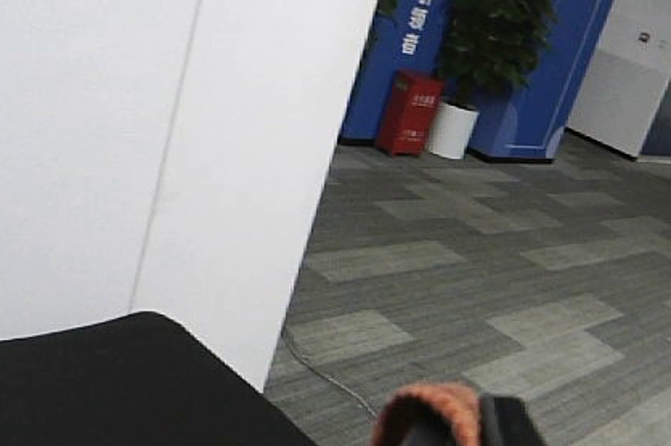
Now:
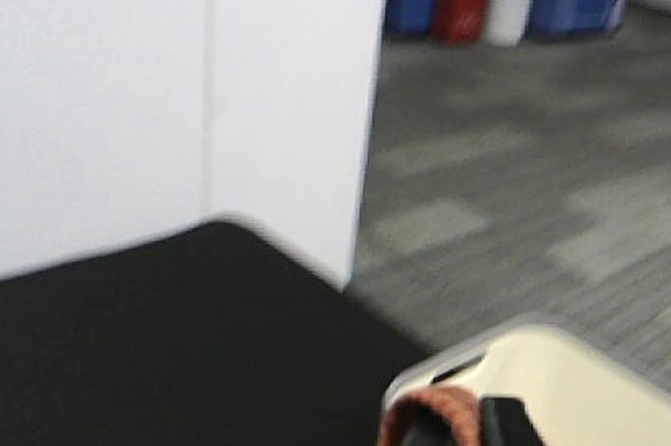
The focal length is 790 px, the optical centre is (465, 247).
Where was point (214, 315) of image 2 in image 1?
[128, 415]
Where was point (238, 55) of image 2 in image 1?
[192, 156]
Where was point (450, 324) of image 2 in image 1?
[362, 436]
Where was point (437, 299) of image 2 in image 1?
[352, 408]
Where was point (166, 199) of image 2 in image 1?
[95, 288]
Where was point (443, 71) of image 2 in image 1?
[384, 178]
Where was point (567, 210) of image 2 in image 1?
[489, 332]
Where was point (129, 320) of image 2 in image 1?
[38, 412]
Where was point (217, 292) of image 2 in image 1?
[134, 391]
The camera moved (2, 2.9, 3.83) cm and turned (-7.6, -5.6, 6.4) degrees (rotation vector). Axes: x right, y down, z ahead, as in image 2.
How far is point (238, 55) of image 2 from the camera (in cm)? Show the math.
Match in image 1: (192, 156)
Lens distortion: small
With the camera's turn undone = (192, 156) rotated by (7.6, 5.6, -6.4) degrees = (257, 79)
Shift in y = 79 − 55 = 24 px
Pixels from centre = 79 − 247 = -168 px
Depth = (focal length × move down − pixels from centre × move ahead) ÷ shift = (790 × 2.9 − (-168) × 3.83) ÷ 24 = (2291 − (-643.44)) ÷ 24 = 2934.44 ÷ 24 = 122.3 cm
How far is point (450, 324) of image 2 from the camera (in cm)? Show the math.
Match in image 1: (362, 436)
Lens distortion: small
With the camera's turn undone = (362, 436) rotated by (7.6, 5.6, -6.4) degrees = (456, 333)
Shift in y = 333 − 324 = 9 px, too small to triangulate
Depth ≈ 237.8 cm
